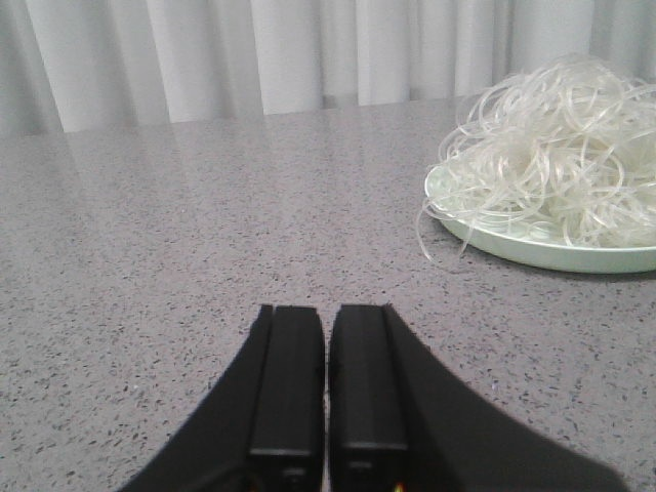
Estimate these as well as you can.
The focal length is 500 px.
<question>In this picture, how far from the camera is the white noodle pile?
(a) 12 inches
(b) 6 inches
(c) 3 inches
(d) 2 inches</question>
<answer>(a) 12 inches</answer>
